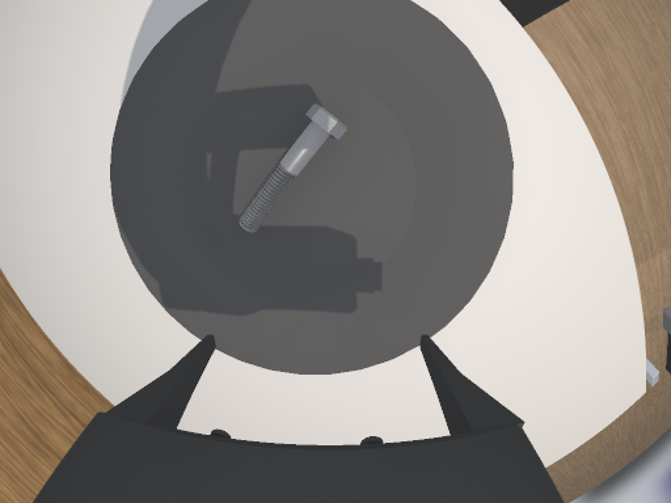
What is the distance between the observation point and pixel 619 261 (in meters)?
0.163

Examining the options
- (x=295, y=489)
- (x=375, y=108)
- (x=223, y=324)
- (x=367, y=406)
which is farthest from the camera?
(x=367, y=406)

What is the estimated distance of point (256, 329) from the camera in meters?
0.188

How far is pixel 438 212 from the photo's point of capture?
6.14 inches

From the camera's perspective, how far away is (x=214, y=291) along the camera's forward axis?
184mm

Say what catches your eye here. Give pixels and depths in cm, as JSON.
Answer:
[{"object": "plate", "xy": [349, 214], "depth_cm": 16.5}, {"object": "bolt", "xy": [292, 165], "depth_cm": 14.2}]

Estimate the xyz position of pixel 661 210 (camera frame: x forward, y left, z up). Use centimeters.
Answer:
(69.0, -137.5, 17.4)

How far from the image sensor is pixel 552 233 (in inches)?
6.37

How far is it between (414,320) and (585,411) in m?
0.302

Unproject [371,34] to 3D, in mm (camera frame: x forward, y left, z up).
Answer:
(120, -18, 109)

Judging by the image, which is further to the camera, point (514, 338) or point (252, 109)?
point (514, 338)

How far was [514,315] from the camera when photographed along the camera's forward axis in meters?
0.185

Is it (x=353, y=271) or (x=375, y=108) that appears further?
(x=353, y=271)

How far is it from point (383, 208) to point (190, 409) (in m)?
0.275

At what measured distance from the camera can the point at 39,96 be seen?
0.144 meters

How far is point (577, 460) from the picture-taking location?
4.449 feet

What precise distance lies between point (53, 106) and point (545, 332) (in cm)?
45.5

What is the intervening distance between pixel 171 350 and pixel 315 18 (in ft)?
0.876
